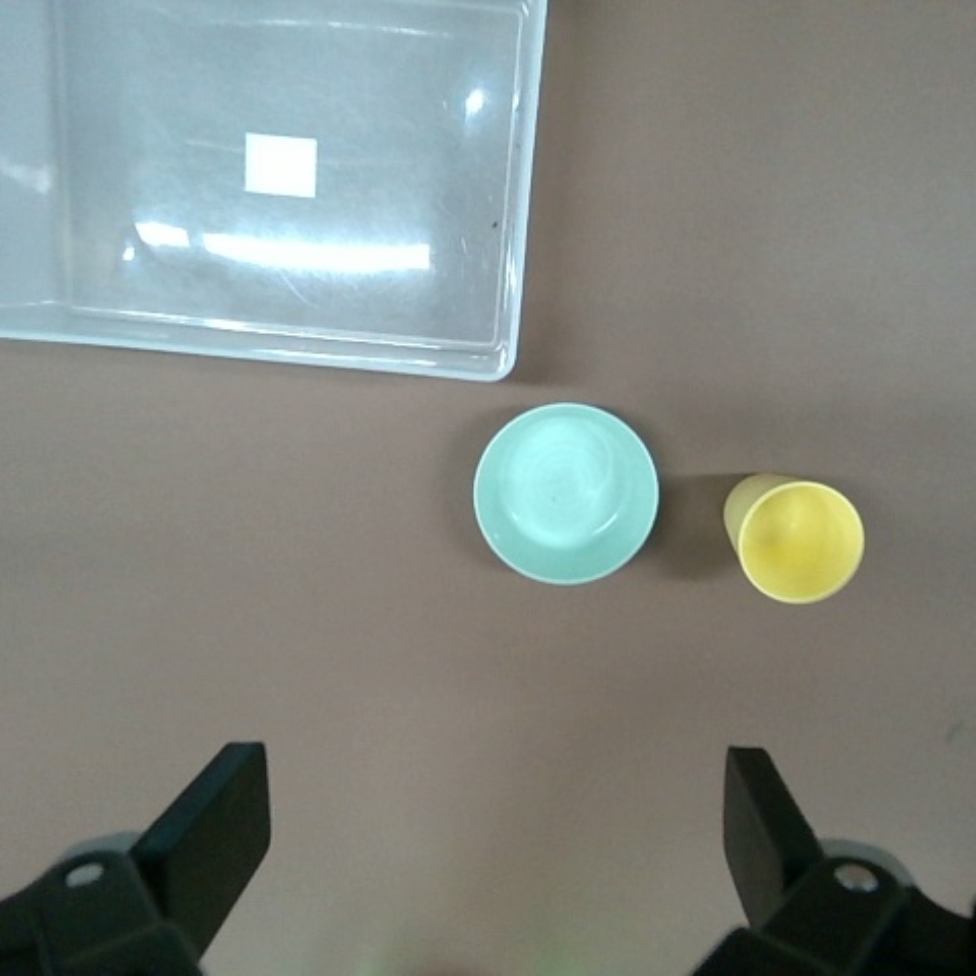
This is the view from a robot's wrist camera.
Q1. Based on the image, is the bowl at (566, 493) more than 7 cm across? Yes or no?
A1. yes

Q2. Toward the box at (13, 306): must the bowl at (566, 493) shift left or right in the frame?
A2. left

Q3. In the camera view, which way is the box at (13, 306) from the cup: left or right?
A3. left

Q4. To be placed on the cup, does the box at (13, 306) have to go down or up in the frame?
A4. down

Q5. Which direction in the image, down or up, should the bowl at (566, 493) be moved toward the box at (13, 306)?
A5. up

